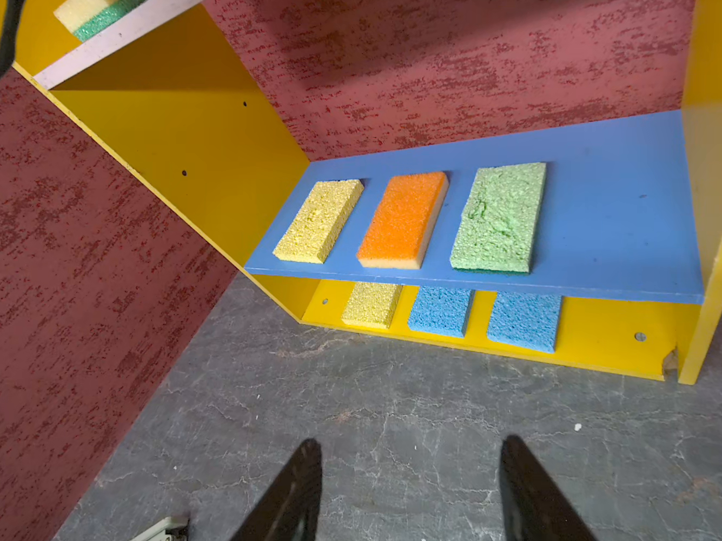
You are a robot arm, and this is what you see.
Operator: What is the depth value of point (x=291, y=216) in inches? Answer in JSON.
Robot: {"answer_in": 21.0}
Operator: So which is further, point (x=602, y=408) or point (x=347, y=14)? Answer in JSON.
Robot: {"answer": "point (x=347, y=14)"}
Operator: Point (x=455, y=195) — depth in inches? Answer in JSON.
Robot: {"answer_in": 15.5}
Operator: What's the camera's distance to point (x=572, y=462) in inches? Answer in JSON.
Robot: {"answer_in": 12.9}
Operator: Along the viewing direction, how far away is point (x=319, y=165) in inches? Answer in JSON.
Robot: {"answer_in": 23.0}
Operator: How far into the scene is point (x=683, y=184), counting from the camera in inches? Answer in JSON.
Robot: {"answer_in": 10.7}
